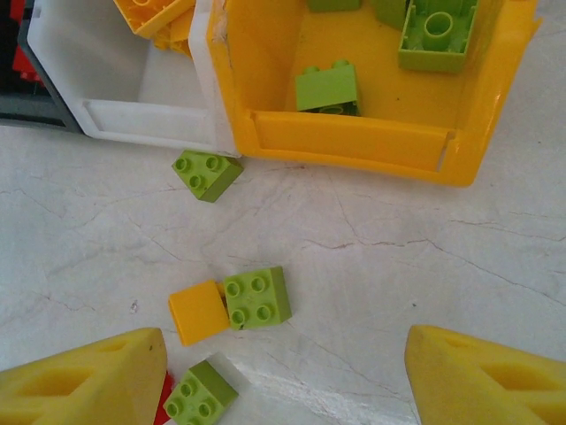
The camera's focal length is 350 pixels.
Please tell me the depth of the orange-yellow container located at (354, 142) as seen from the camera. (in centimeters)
16.4 centimetres.
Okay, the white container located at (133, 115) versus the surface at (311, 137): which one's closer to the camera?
The surface at (311, 137).
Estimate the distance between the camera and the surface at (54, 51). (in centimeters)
19.8 centimetres.
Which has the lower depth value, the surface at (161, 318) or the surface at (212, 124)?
The surface at (212, 124).
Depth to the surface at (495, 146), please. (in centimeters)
17.8 centimetres.
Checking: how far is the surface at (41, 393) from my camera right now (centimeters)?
6.7 centimetres.
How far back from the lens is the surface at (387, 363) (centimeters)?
18.9 centimetres.
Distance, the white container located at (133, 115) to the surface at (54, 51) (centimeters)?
5.4 centimetres.
